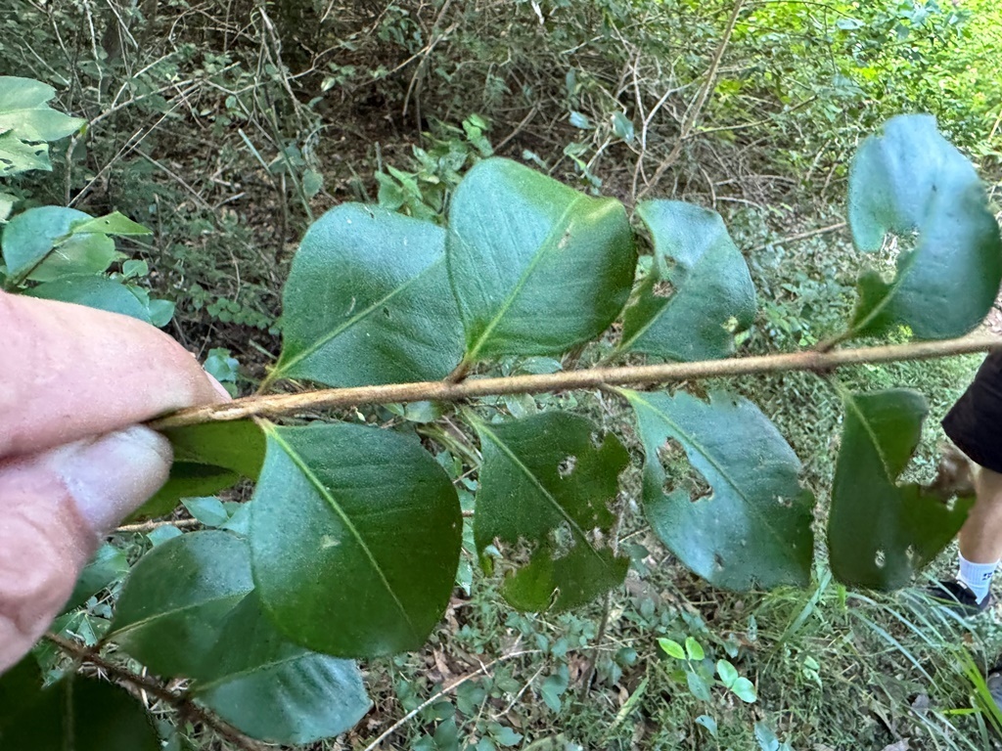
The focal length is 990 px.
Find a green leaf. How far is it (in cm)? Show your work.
Pixel: (352, 538)
Edges: (323, 425), (385, 654)
Size in pixels = sqrt((385 - 323)**2 + (654 - 425)**2) = 237 px
Real size ~ 3.5 cm
Depth = focal length * real size / size in pixels = 990 * 3.5 / 237 = 14.6 cm
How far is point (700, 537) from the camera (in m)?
0.152
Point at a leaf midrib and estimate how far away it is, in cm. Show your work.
Pixel: (346, 524)
Edges: (273, 425), (419, 640)
Size in pixels = sqrt((419 - 273)**2 + (640 - 425)**2) = 260 px
Real size ~ 3.8 cm
Depth = focal length * real size / size in pixels = 990 * 3.8 / 260 = 14.5 cm
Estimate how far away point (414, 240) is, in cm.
16.9
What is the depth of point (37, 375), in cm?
14.8
